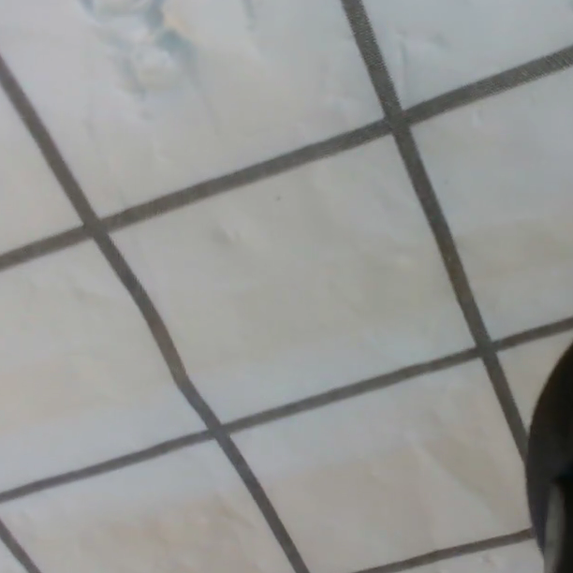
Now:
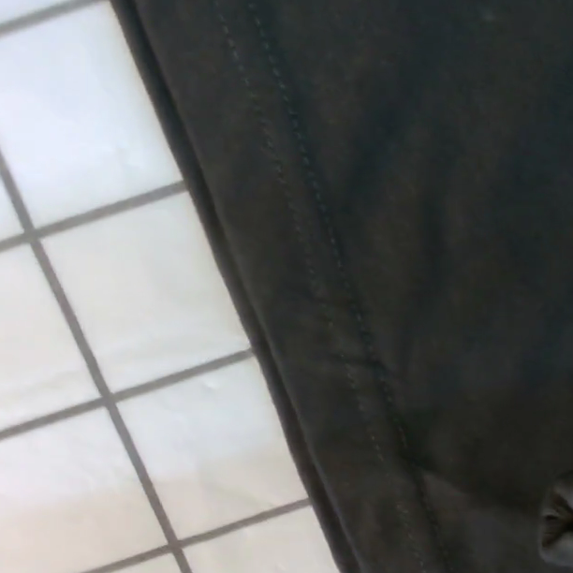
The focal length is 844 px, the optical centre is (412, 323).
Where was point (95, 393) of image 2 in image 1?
out of view
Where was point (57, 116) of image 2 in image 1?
out of view
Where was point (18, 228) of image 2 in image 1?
out of view
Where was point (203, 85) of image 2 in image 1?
out of view
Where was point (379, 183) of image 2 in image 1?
out of view
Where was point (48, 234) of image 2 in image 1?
out of view
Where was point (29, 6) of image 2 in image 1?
out of view
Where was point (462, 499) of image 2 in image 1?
out of view
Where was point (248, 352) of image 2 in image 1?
out of view
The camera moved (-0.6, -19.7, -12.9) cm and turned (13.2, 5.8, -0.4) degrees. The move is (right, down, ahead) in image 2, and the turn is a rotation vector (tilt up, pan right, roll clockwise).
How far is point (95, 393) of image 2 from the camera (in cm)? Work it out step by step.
In image 1: out of view, so can't triangulate
Estimated depth ≈ 18.9 cm
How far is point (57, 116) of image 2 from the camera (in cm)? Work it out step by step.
In image 1: out of view, so can't triangulate
Estimated depth ≈ 17.1 cm
